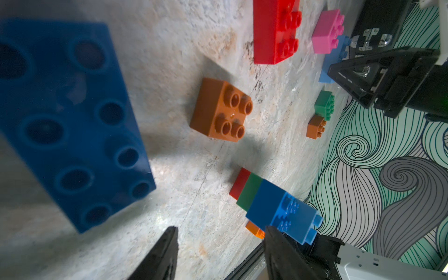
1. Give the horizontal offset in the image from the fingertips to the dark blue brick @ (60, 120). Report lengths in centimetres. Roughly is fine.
left: 5 cm
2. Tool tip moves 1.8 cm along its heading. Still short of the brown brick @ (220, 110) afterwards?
yes
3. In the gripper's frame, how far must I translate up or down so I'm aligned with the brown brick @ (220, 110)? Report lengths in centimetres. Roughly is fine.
up: 6 cm
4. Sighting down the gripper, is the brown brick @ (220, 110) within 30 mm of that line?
no
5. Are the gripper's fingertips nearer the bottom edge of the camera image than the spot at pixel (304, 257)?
no
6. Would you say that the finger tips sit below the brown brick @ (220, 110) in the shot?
yes
